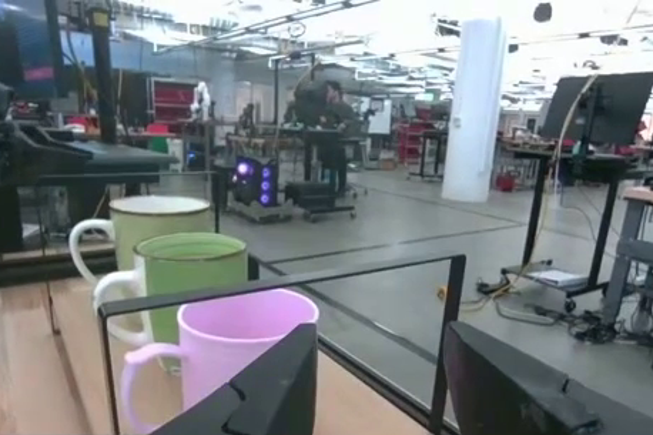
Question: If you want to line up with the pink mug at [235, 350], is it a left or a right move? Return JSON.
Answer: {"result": "left"}

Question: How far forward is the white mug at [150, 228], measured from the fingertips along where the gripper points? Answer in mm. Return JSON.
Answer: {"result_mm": 309}

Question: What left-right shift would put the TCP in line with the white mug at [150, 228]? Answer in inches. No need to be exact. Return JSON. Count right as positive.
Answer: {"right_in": -7}

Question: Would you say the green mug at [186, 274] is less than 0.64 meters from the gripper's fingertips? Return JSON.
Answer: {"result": true}

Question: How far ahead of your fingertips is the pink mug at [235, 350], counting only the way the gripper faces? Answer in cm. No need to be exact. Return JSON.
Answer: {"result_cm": 12}

